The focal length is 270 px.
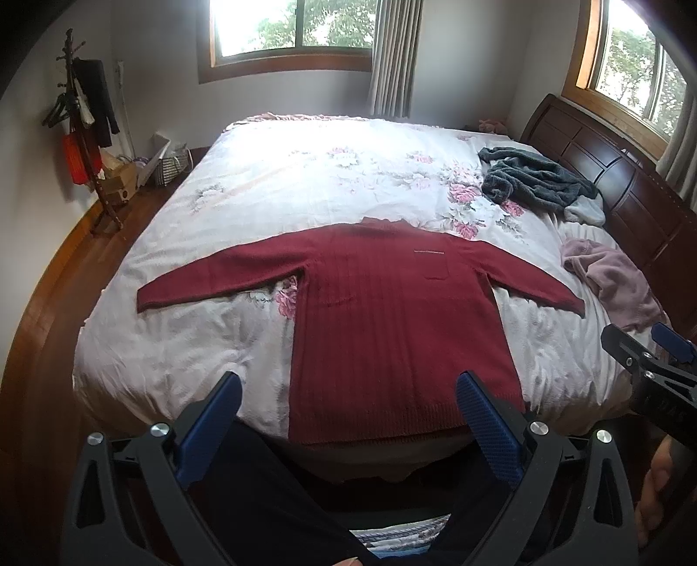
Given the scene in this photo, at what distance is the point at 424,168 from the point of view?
1.023 metres

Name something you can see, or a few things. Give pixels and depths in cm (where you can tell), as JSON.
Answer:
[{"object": "bed", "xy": [218, 340], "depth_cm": 48.1}, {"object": "headboard", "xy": [610, 174]}]

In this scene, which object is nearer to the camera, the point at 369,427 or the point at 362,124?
the point at 369,427

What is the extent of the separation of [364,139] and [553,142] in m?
1.248

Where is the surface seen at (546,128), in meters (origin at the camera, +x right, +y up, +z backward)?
(1.325, 1.112, -1.131)

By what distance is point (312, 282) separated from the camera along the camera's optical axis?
57.3cm

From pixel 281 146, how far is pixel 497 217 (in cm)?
97.1

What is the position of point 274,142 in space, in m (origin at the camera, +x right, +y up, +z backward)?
(-0.350, 0.729, -1.086)

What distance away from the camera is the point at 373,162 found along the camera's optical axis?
1.036 metres

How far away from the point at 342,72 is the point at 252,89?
2.241 feet

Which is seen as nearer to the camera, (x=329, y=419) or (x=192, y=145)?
(x=329, y=419)

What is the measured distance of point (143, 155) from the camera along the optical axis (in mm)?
1631

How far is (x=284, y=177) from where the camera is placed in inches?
35.72

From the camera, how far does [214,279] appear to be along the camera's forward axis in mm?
564

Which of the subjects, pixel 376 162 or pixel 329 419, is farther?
pixel 376 162

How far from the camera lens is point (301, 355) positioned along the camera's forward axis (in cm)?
47.1

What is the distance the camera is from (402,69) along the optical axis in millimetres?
1345

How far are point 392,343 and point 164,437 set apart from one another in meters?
0.475
